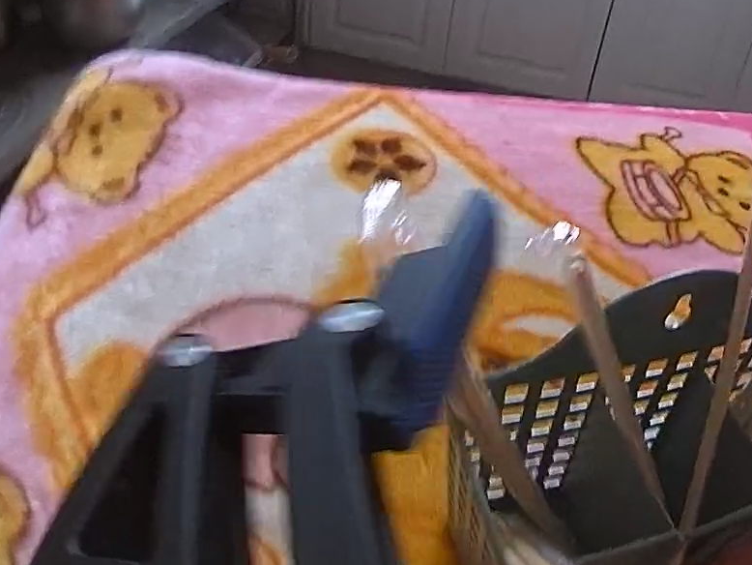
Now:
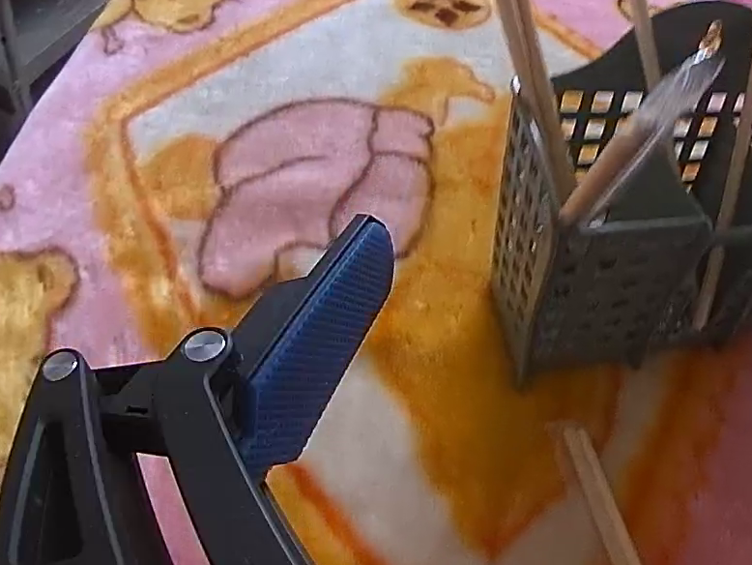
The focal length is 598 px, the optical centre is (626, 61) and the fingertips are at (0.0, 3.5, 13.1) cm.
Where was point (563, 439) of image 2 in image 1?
out of view
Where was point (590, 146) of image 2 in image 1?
[539, 439]
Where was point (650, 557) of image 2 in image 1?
out of view
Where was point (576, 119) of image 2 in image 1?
[522, 410]
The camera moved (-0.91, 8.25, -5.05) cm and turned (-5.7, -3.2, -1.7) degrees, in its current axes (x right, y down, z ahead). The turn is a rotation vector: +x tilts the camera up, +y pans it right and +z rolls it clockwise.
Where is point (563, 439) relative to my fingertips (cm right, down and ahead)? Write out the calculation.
Match in image 1: out of view, so can't triangulate
Estimated depth ≈ 22.0 cm
Right of the camera ≈ -2.7 cm
Down from the camera ≈ 16.4 cm
From the fingertips = (right, down, depth) - fingertips = (-2.7, 16.4, 22.0) - (0.0, 3.5, 13.1) = (-2.7, 12.9, 8.9) cm
Between the fingers? no
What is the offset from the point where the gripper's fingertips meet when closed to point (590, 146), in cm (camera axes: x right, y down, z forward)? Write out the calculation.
Match in image 1: (539, 439)
Lens distortion: too large to triangulate
Estimated depth ≈ 27.2 cm
Right of the camera = (x - centre x) · depth / focal length = (590 - 626) · 27.2 / 598 = -1.6 cm
Down from the camera = (y - centre y) · depth / focal length = (146 - 61) · 27.2 / 598 = 3.9 cm
From the fingertips = (right, down, depth) - fingertips = (-1.6, 3.9, 27.2) - (0.0, 3.5, 13.1) = (-1.6, 0.4, 14.1) cm
Between the fingers? no
